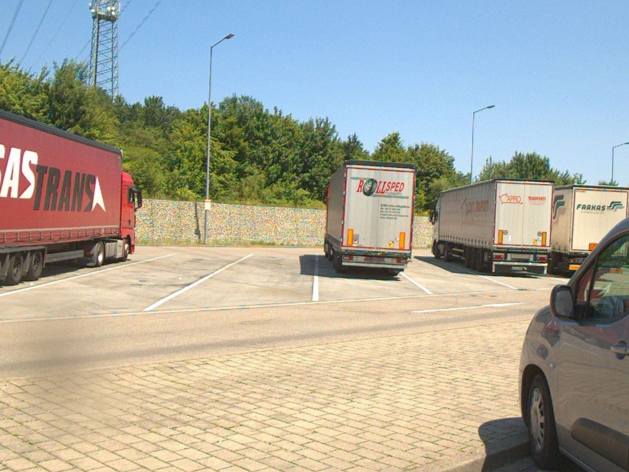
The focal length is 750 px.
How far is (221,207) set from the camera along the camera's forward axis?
5000cm

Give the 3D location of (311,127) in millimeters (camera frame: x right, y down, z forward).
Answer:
(-270, -8321, 60674)

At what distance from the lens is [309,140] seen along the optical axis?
200 feet

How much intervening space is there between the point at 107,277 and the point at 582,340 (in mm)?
19635

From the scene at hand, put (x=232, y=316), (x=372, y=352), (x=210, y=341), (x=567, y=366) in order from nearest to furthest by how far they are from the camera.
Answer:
1. (x=567, y=366)
2. (x=372, y=352)
3. (x=210, y=341)
4. (x=232, y=316)

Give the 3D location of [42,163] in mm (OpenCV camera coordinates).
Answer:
(-7263, -1851, 20259)

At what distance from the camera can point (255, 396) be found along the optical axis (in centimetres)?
668

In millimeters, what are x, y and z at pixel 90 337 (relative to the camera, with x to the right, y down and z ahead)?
(-3306, 1432, 11154)

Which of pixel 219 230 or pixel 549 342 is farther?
pixel 219 230

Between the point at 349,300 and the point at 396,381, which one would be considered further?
the point at 349,300

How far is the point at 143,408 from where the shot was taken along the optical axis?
616 cm

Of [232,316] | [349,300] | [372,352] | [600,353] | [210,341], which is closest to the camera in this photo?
[600,353]

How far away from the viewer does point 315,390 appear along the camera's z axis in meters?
6.99

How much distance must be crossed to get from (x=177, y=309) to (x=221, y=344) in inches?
233

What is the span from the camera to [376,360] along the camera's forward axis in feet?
28.6

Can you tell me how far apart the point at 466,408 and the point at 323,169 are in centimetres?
5387

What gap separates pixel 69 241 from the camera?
22753mm

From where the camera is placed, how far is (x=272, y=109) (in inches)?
2416

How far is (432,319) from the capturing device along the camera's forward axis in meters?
14.4

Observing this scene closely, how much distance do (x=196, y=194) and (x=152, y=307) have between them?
1406 inches

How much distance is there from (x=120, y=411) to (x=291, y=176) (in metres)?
52.2

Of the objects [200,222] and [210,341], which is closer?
[210,341]

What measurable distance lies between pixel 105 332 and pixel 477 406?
7018mm
